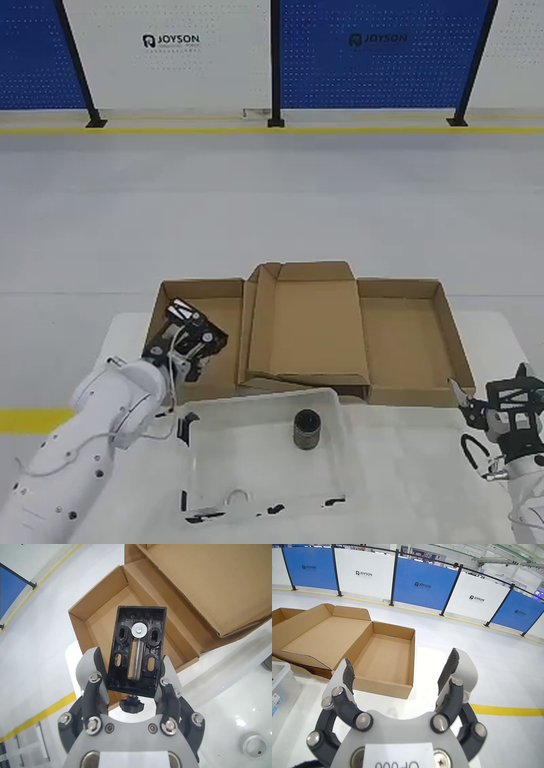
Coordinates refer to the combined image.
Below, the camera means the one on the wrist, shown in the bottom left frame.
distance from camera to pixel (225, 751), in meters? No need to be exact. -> About 0.18 m.
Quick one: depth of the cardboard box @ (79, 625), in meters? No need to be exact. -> About 0.32 m.
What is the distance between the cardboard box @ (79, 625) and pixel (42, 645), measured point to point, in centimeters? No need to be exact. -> About 160 cm.
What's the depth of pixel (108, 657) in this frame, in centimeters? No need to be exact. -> About 30 cm.
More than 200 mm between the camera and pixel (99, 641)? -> Yes.
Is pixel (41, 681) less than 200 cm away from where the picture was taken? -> Yes.
